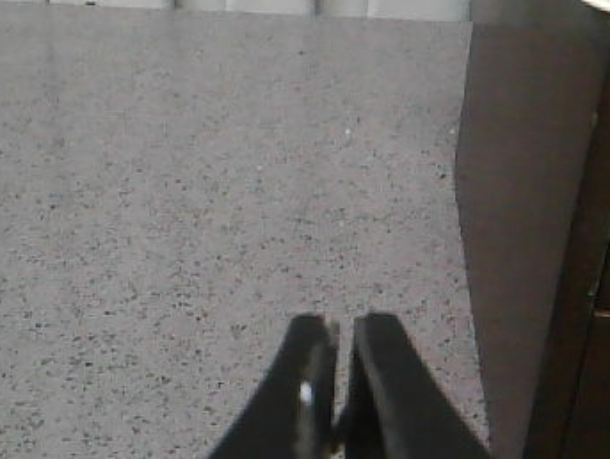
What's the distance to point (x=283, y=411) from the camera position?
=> It's 8.9 cm away.
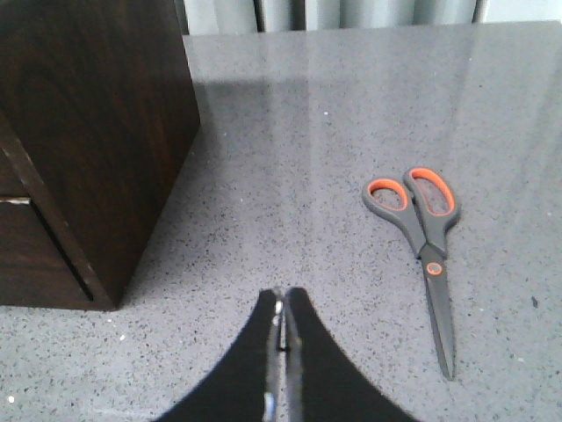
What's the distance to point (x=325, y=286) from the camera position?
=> It's 32.5 cm away.
